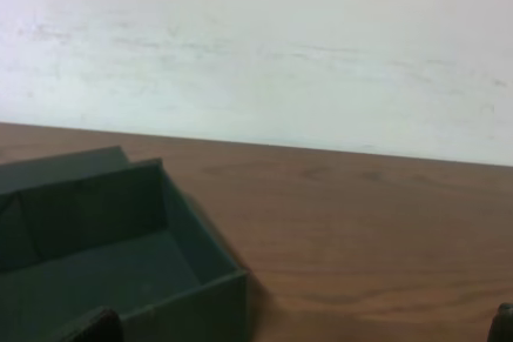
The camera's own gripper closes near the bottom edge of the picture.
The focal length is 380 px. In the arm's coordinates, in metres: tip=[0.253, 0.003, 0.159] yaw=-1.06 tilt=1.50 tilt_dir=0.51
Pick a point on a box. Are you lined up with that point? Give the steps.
Box: pixel (69, 233)
Going straight down, the gripper lands: below the picture
Error right in the picture ≈ -0.210 m
Error up in the picture ≈ 0.219 m
Picture right, in the arm's axes = (cos(yaw), sin(yaw)) = (cos(-1.06), sin(-1.06)) = (0.489, -0.872)
Picture up, in the arm's axes = (-sin(yaw), cos(yaw)) = (0.872, 0.489)
Move = error right × picture right + error up × picture up = -0.210 × (0.489, -0.872) + 0.219 × (0.872, 0.489) = (0.088, 0.290) m
Target = tip + move = (0.253, 0.003) + (0.088, 0.290) = (0.341, 0.293) m
Distance to move = √(0.088² + 0.290²) = 0.303 m
Lined up (within 0.02 m)? 0.303 ≥ 0.02, so no
